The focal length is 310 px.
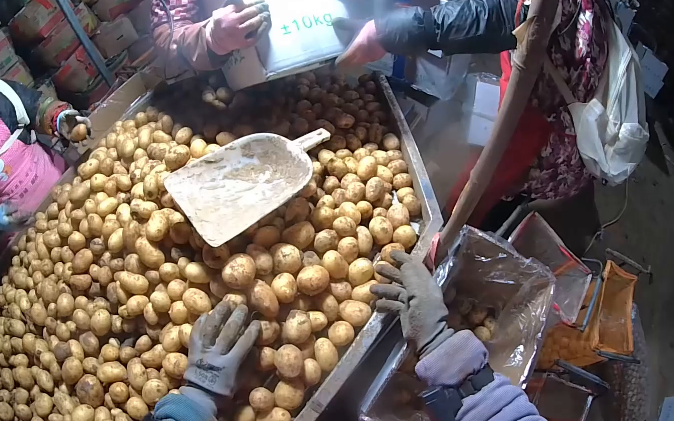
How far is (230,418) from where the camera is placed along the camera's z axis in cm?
43.2

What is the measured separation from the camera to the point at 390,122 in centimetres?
77.4

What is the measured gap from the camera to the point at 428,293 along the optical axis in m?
0.410

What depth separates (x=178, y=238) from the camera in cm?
51.6

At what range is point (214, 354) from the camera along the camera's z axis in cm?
37.9

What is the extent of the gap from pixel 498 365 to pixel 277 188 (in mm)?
565

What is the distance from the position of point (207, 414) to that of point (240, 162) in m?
0.450

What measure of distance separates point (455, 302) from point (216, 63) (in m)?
0.795

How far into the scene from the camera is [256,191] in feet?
1.857

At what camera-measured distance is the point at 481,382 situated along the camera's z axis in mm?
337

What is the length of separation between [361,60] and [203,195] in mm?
417

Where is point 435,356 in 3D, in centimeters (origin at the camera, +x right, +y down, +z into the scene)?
(13.5, 19.3, 36.9)

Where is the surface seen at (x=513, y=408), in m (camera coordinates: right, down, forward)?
(0.240, 0.255, 0.299)

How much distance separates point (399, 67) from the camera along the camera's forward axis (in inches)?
53.70

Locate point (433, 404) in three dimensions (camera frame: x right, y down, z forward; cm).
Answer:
(13.1, 24.8, 33.2)

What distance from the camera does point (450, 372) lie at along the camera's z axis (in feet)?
1.139
